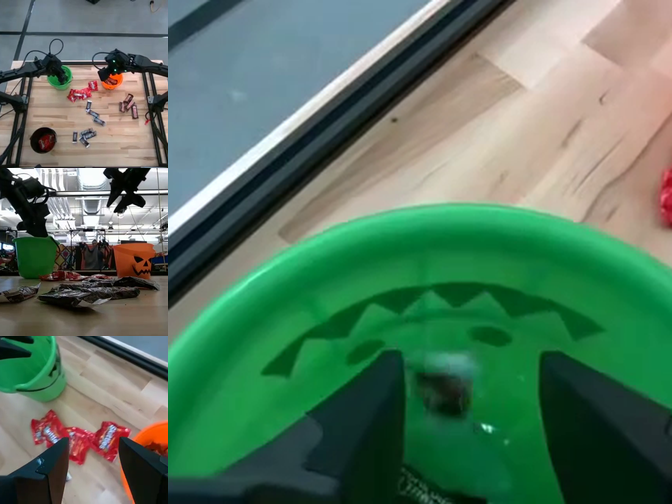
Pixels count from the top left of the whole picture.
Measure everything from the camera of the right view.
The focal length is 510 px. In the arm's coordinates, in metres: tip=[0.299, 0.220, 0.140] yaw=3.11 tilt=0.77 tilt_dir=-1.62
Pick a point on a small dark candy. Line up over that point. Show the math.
Small dark candy: at (445, 384)
Going straight down, the gripper lands at: (447, 443)
Error right in the image ≈ -0.002 m
Error up in the image ≈ 0.020 m
Image right, in the arm's axes = (cos(yaw), sin(yaw)) = (cos(3.11), sin(3.11)) = (-1.000, 0.032)
Image up, in the arm's axes = (-sin(yaw), cos(yaw)) = (-0.032, -1.000)
Move = error right × image right + error up × image up = -0.002 × (-1.000, 0.032) + 0.020 × (-0.032, -1.000) = (0.001, -0.020) m
New position = tip + move = (0.299, 0.220) + (0.001, -0.020) = (0.300, 0.200) m
Distance to move = √(0.001² + (-0.020)²) = 0.02002 m
Lined up to begin with (within 0.02 m)? 0.02002 ≥ 0.02, so no
